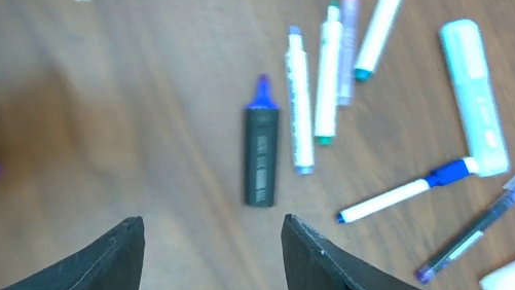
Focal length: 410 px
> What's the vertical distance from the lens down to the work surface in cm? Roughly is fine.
31
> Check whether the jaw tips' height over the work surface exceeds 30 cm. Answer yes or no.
No
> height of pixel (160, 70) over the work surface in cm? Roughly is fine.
0
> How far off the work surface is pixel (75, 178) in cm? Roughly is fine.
0
